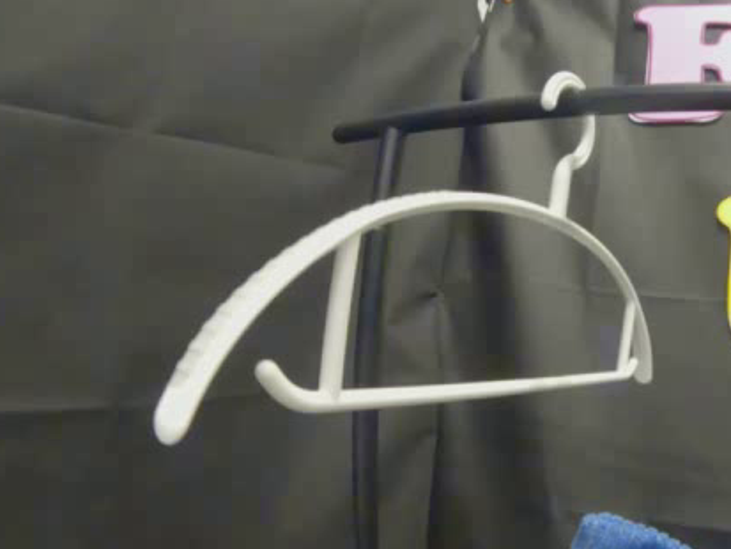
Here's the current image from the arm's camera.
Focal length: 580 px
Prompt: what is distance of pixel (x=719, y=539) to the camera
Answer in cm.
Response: About 61.0 centimetres

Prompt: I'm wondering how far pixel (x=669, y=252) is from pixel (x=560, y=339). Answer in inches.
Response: About 9.8 inches

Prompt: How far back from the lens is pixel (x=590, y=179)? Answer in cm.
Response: About 95.3 centimetres

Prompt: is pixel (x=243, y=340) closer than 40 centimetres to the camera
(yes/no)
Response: No

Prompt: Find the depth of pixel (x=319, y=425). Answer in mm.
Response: About 908 millimetres

